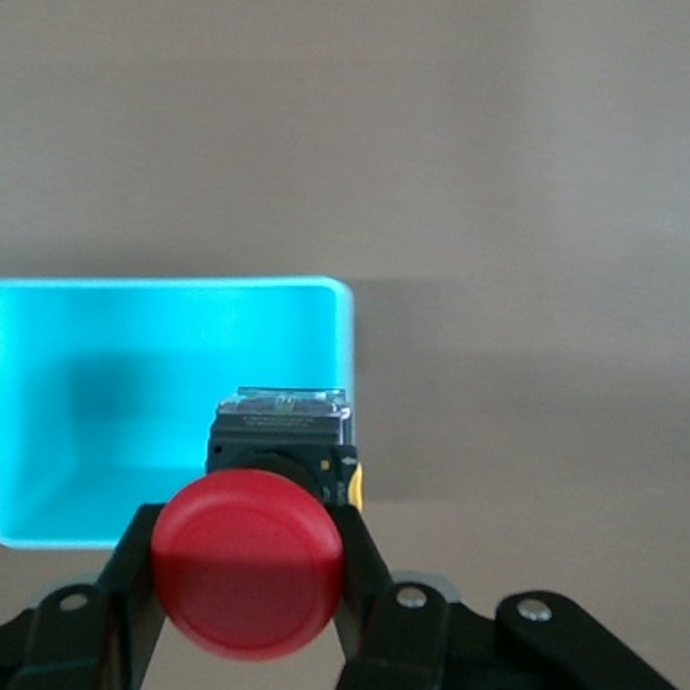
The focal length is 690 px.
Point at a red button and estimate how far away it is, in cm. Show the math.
Location: (247, 550)
Edge pixels: (153, 564), (343, 564)
Span in pixels = 343 − 153 = 190 px
Actual span ≈ 3.6 cm
Distance from the camera = focal length × actual span / span in pixels = 690 × 3.6 / 190 = 13.1 cm
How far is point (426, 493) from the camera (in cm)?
34.2
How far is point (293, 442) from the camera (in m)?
0.172
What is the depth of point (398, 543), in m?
0.344
